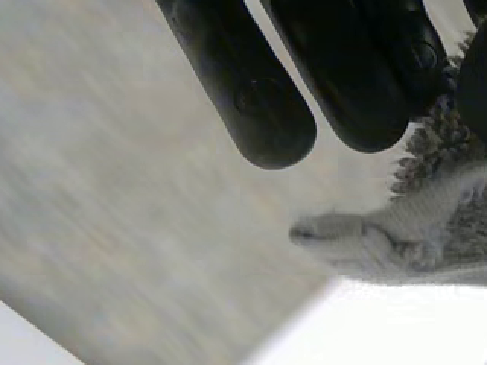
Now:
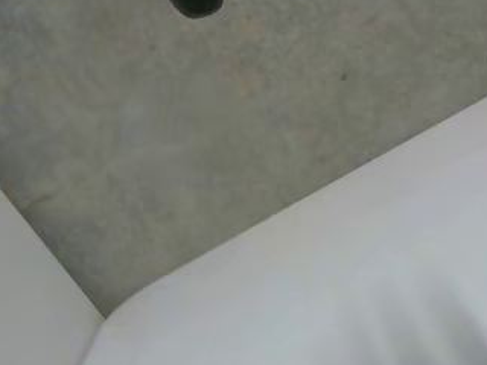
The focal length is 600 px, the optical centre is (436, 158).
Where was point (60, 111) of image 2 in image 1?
[99, 263]
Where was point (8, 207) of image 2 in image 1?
[74, 361]
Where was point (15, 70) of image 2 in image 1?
[51, 237]
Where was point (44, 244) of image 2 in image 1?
out of view
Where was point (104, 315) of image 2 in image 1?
out of view
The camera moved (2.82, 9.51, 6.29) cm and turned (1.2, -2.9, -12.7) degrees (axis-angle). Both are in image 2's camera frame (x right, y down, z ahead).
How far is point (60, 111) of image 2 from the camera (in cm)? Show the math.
Match in image 1: (99, 263)
Lens distortion: too large to triangulate
Estimated depth ≈ 60.2 cm
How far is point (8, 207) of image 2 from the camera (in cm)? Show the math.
Match in image 1: (74, 361)
Lens distortion: too large to triangulate
Estimated depth ≈ 58.7 cm
